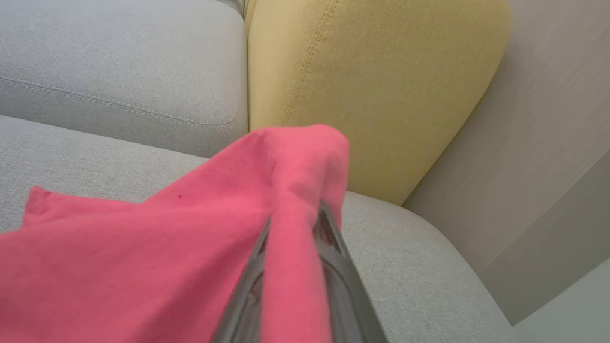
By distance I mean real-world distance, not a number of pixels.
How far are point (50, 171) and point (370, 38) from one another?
36.7cm

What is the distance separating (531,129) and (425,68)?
0.170 meters

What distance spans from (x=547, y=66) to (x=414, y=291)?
36.7 cm

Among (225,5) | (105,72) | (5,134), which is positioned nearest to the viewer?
(5,134)

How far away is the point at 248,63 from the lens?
2.858 ft

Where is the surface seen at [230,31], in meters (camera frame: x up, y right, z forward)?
(0.449, -0.241, 0.960)

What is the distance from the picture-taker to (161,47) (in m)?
0.595

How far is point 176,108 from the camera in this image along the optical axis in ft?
1.557

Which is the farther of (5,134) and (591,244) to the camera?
(591,244)

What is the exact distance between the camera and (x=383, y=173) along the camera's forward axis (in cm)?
50.7

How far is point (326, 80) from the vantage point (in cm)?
40.6

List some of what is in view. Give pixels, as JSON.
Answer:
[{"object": "garment", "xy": [153, 268]}]

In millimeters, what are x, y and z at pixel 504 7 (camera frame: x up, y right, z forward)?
(222, 269, 406)

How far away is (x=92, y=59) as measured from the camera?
0.459 m

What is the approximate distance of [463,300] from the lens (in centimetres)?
30.5

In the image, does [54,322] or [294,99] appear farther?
[294,99]

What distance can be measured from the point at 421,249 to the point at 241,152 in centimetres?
30.0

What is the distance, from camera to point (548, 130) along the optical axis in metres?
0.390
